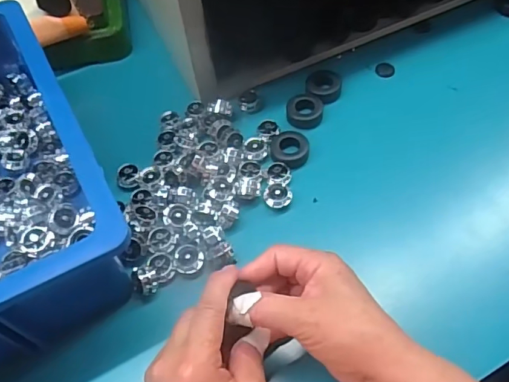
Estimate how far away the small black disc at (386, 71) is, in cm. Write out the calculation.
Opposite edges: (375, 70), (395, 70)
Actual size: about 2.2 cm
Apparent size = 395 - 375 = 20 px
Focal length: about 480 px
Distance = focal length * actual size / apparent size = 480 * 2.2 / 20 = 52.8 cm
